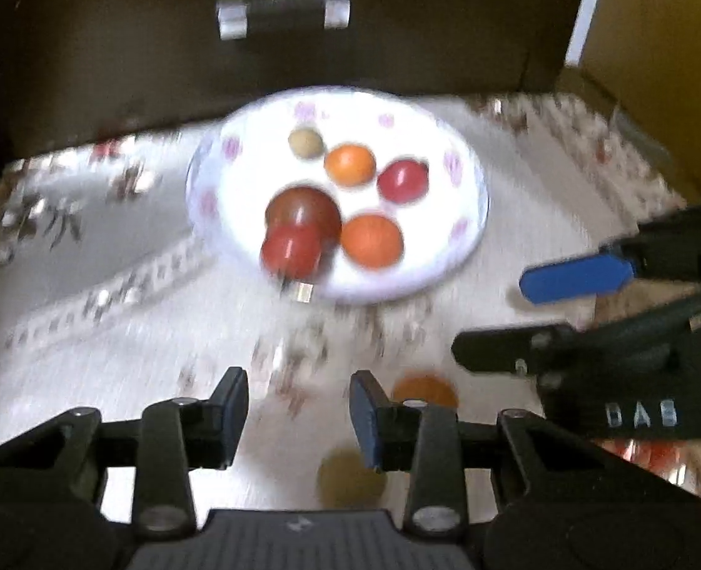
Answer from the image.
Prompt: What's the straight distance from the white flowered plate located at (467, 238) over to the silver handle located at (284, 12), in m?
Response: About 0.185m

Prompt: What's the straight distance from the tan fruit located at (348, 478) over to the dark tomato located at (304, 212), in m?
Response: About 0.132m

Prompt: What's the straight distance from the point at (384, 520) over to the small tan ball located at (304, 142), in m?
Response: About 0.269m

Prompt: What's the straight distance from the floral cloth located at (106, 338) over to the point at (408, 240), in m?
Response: About 0.180m

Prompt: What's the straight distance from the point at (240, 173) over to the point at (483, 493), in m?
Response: About 0.233m

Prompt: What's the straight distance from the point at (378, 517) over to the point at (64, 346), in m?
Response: About 0.221m

